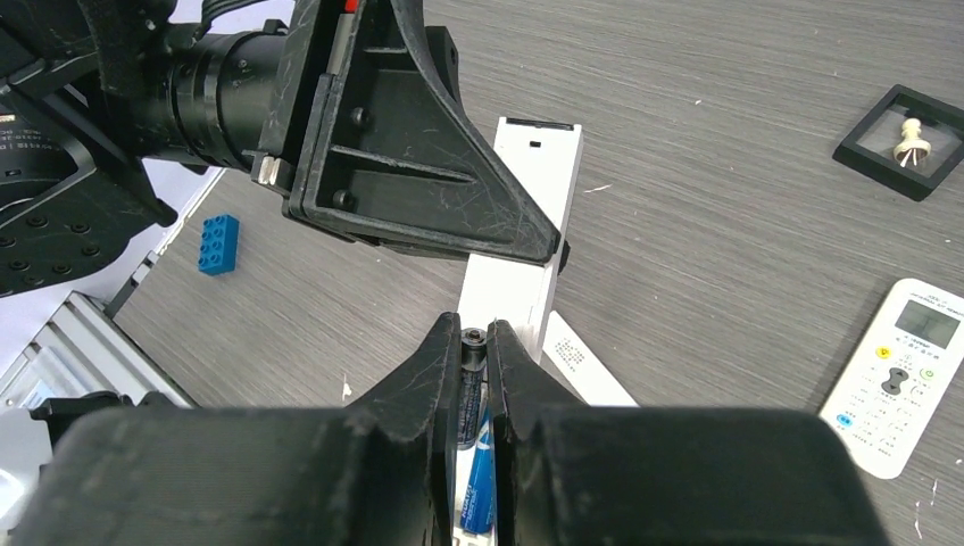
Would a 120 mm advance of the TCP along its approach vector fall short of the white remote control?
No
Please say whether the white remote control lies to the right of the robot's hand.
Yes
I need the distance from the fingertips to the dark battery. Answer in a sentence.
The gap between the jaw tips and the dark battery is about 8 mm.
